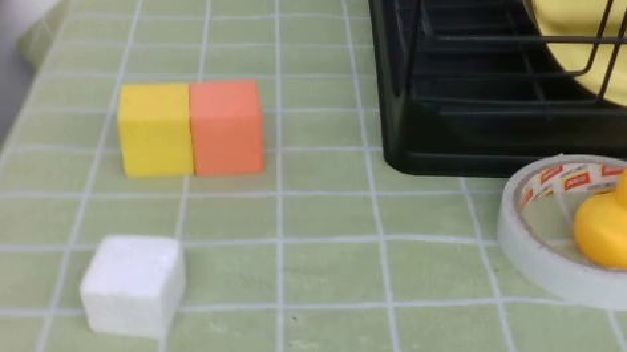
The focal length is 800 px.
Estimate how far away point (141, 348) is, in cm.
30.5
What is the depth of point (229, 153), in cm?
38.5
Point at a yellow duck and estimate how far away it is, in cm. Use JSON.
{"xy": [625, 227], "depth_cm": 33.4}
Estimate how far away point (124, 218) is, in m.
0.36
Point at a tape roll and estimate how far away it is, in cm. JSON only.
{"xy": [577, 280], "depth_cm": 32.2}
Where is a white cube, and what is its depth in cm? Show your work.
Position in the image: (134, 280)
Opposite edges: (81, 282), (184, 289)
Apparent span = sqrt((184 - 81)**2 + (289 - 282)**2) = 103 px
True span ~ 4.1 cm
Depth = focal length * true span / apparent span = 800 * 4.1 / 103 = 31.8 cm
